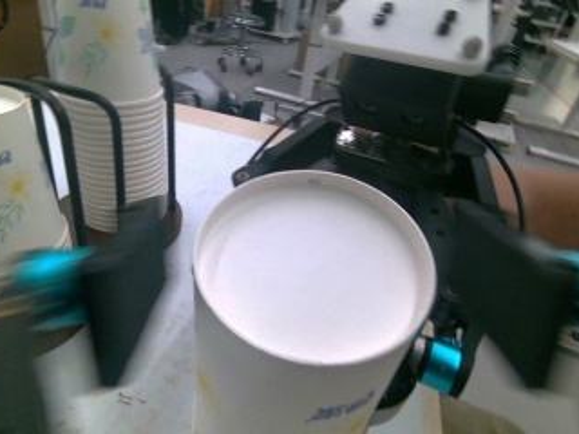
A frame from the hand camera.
> Given the paper cup at x=313, y=299 and the spot at pixel x=245, y=26, return the one farther from the camera.
the spot at pixel x=245, y=26
> Given the spot at pixel x=301, y=344 and the spot at pixel x=427, y=201, return the one farther from the camera.
the spot at pixel x=427, y=201
> Given the spot at pixel x=163, y=33 and the spot at pixel x=570, y=185, return the one farther from the camera.
the spot at pixel x=163, y=33
> Given the spot at pixel x=263, y=40 and the spot at pixel x=67, y=234, return the one farther from the camera.
the spot at pixel x=263, y=40
> Work out how far the paper cup at x=313, y=299 is from the spot at pixel x=245, y=26.
4.116m
> Find the real distance, not the image one, between the spot at pixel x=163, y=33 and the spot at pixel x=570, y=185.
3.742m
